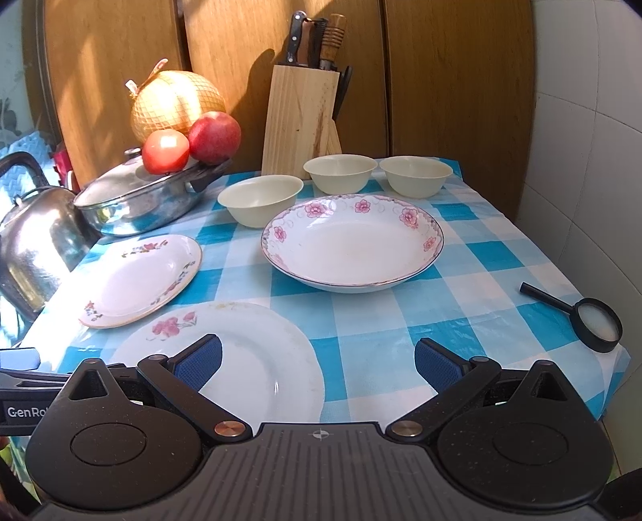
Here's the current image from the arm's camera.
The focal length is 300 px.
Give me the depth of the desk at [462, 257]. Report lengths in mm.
299 millimeters
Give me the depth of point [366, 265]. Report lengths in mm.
291 millimeters
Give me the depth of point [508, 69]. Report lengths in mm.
438 millimeters
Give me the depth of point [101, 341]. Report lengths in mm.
231 millimeters
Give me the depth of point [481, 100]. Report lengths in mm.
491 millimeters
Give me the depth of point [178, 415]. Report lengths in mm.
62 millimeters
